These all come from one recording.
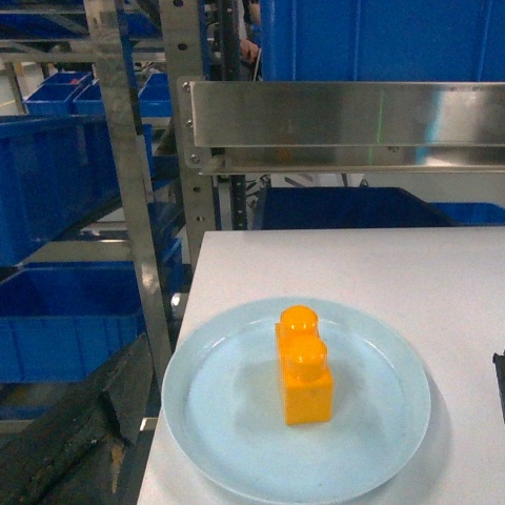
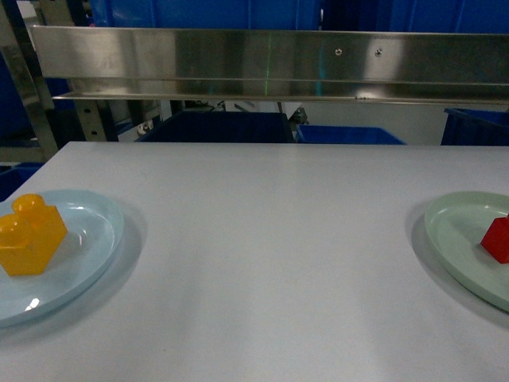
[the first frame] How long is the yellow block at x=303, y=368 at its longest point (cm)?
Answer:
Approximately 8 centimeters
